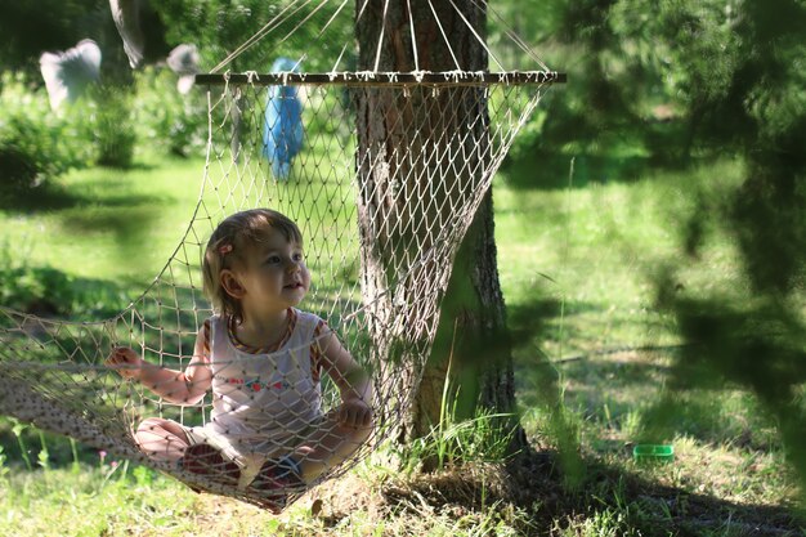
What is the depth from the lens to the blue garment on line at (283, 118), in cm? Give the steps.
Opposite edges: (283, 57), (283, 180)
Physical span across the line of sight ~ 29.4 cm
Apparent span = 180 - 57 = 123 px
Focal length ~ 1100 px
Depth = focal length * physical span / apparent span = 1100 * 29.4 / 123 = 262.9 cm
